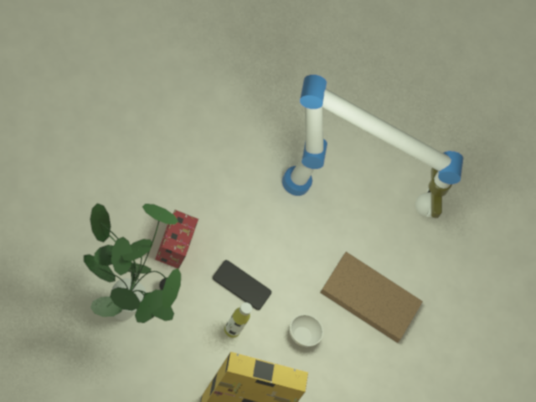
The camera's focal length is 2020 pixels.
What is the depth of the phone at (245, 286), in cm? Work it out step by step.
True span: about 15.4 cm
Edge pixels: (218, 268), (266, 301)
Span in pixels = sqrt((266 - 218)^2 + (301 - 268)^2) = 58 px
Depth = focal length * true span / span in pixels = 2020 * 15.4 / 58 = 536.3 cm
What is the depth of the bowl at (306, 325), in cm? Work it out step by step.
True span: about 8.4 cm
Edge pixels: (306, 314), (306, 346)
Span in pixels = 346 - 314 = 32 px
Depth = focal length * true span / span in pixels = 2020 * 8.4 / 32 = 530.2 cm
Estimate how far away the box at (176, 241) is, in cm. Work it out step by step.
True span: about 14.2 cm
Edge pixels: (168, 264), (186, 213)
Span in pixels = sqrt((186 - 168)^2 + (264 - 213)^2) = 54 px
Depth = focal length * true span / span in pixels = 2020 * 14.2 / 54 = 531.2 cm
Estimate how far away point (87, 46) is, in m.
5.608
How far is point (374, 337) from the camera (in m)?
5.428
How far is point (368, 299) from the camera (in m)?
5.448
